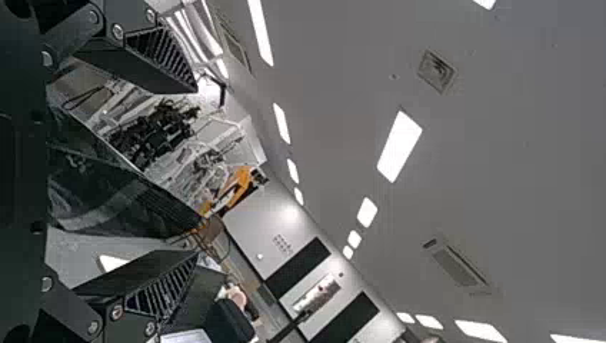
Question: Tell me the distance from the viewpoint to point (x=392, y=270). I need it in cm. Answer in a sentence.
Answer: From the lens, point (x=392, y=270) is about 628.2 centimeters away.

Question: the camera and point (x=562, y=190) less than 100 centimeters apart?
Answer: no

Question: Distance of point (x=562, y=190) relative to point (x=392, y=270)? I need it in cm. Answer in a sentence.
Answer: Taking depth into account, point (x=392, y=270) and point (x=562, y=190) are 475.2 centimeters apart.

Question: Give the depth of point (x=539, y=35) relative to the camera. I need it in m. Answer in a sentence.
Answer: Looking through the camera, point (x=539, y=35) is about 1.476 meters away.

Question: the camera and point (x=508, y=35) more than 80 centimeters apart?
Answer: yes

